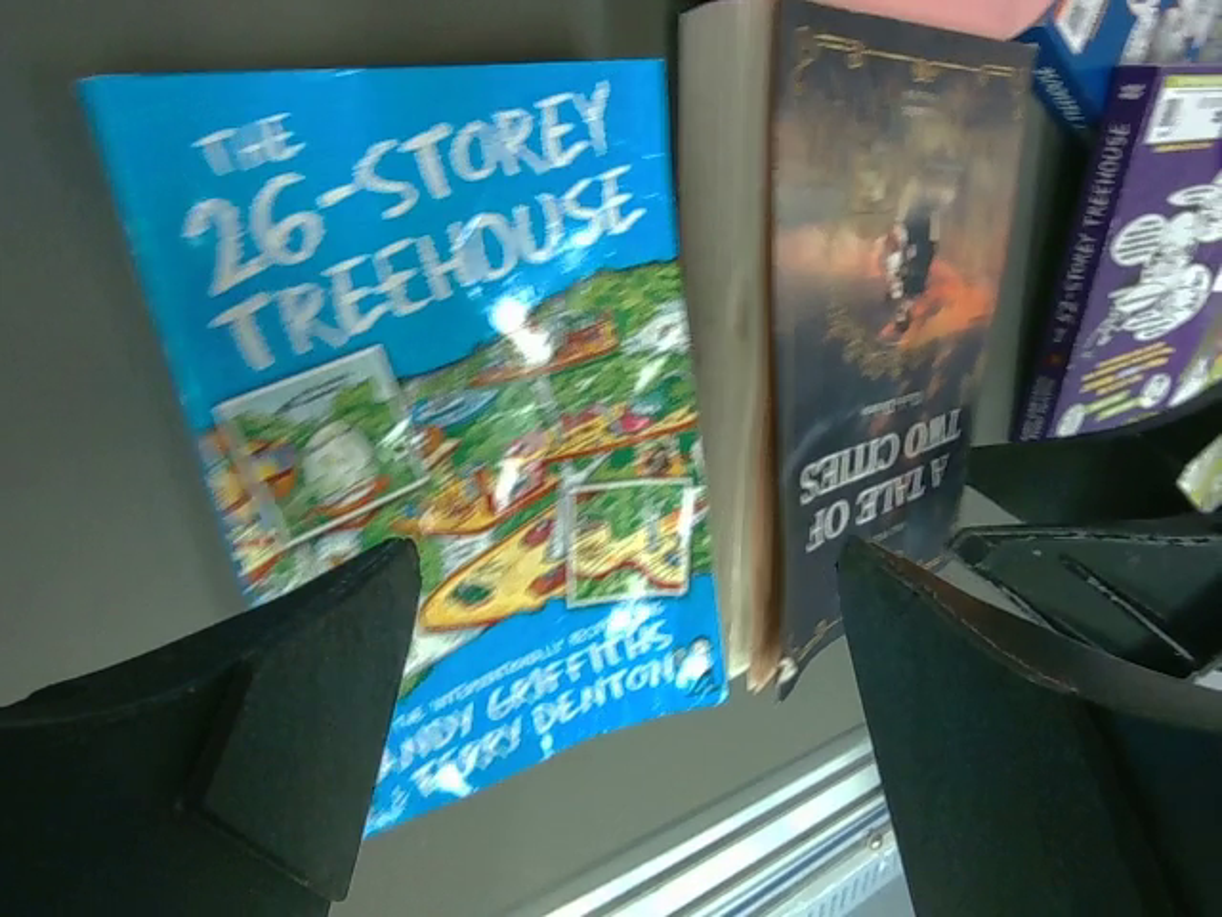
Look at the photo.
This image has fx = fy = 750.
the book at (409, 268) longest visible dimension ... 7.7 inches
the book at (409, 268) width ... 5.2 inches
